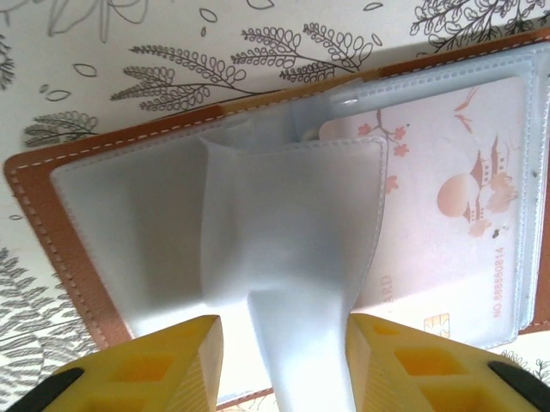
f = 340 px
Is point column 82, row 368 located more distant from the camera compared to point column 441, row 234?

No

Estimate, in the real 3D scene, the distance from point column 352, row 366 to point column 425, row 108. In inches, please. Roughly is fine.

Roughly 3 inches

point column 352, row 366 vs point column 181, row 312, which is further away

Point column 181, row 312

